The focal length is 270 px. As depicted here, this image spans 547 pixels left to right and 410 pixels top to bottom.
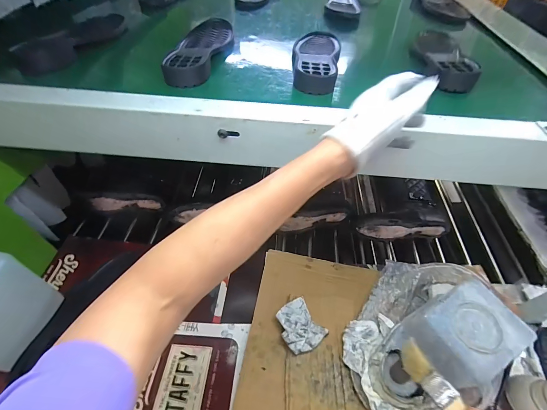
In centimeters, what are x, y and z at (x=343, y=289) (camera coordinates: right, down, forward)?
(13.8, 16.8, 53.6)

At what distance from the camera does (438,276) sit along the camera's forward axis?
542 millimetres

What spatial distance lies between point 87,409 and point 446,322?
0.41 meters

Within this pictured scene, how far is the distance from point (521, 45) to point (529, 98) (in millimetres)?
204

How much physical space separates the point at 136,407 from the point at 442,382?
1.421 feet

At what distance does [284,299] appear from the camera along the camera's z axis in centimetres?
52.6

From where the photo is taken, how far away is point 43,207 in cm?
58.5

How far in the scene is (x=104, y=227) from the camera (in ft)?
2.31

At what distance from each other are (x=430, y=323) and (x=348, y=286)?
17.9cm

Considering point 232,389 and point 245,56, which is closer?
point 232,389

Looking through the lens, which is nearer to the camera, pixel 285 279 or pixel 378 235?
pixel 285 279

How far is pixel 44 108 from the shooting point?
0.51 meters

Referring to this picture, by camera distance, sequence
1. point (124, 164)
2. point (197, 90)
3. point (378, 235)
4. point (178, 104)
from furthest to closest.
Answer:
1. point (124, 164)
2. point (378, 235)
3. point (197, 90)
4. point (178, 104)

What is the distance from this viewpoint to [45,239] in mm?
596

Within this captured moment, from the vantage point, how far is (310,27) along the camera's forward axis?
0.61m

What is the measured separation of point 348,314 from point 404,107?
1.258 ft

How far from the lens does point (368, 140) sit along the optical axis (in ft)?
0.85

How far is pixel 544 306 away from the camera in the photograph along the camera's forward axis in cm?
49.1

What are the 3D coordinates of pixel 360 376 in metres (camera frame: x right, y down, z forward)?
(0.137, 0.270, 0.426)

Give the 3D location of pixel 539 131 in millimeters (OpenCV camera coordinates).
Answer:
(339, -94, 344)

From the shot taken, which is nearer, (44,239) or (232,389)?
(232,389)

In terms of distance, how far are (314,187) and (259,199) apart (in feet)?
0.20

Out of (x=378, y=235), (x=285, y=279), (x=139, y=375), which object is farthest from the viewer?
(x=378, y=235)
